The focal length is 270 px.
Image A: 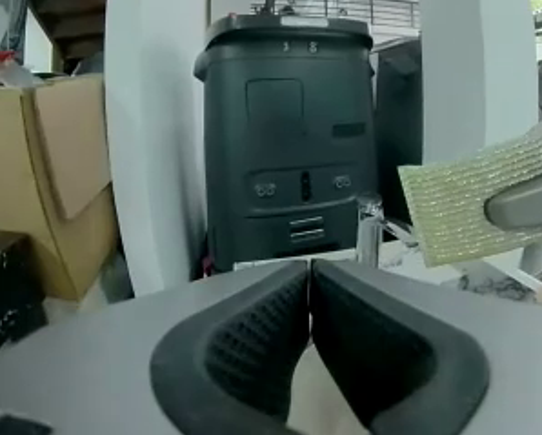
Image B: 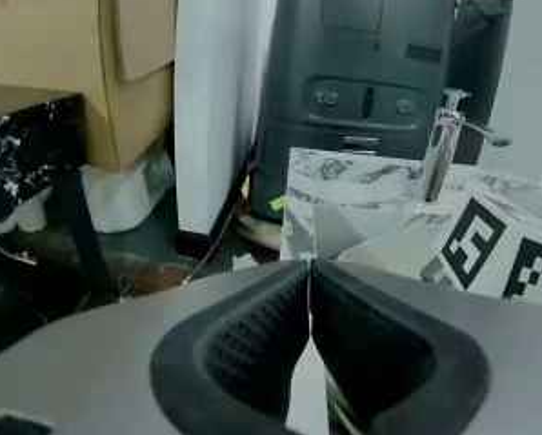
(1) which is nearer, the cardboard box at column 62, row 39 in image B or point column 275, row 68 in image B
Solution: Should be the cardboard box at column 62, row 39 in image B.
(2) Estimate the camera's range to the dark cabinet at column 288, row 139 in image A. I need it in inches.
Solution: Looks like 30.2 inches.
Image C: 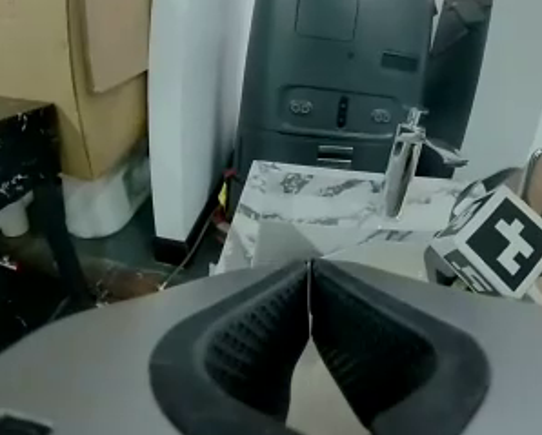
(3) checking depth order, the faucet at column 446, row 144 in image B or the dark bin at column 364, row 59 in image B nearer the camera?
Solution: The faucet is closer.
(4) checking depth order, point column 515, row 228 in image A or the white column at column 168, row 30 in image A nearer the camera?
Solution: Point column 515, row 228 in image A is in front.
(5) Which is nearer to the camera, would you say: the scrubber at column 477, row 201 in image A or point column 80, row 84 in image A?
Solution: The scrubber at column 477, row 201 in image A is nearer the lens.
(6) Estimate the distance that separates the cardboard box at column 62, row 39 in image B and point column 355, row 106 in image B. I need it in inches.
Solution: Straight line: 28.2 inches.
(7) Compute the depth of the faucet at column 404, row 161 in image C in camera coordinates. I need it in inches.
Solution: The depth is 14.5 inches.
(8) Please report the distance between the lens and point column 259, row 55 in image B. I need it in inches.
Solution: Somewhere near 43.8 inches.
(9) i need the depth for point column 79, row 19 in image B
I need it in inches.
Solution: I'd estimate 14.5 inches.
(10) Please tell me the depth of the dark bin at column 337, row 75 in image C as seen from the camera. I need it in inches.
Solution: Looks like 25.6 inches.
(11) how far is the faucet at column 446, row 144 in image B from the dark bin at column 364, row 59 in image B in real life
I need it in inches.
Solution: About 16.4 inches.
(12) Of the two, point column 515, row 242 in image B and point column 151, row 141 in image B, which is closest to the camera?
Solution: Point column 515, row 242 in image B is nearer.
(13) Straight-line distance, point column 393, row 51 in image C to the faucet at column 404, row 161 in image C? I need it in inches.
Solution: Approximately 18.1 inches.
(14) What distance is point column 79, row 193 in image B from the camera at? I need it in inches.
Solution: Close to 22.5 inches.
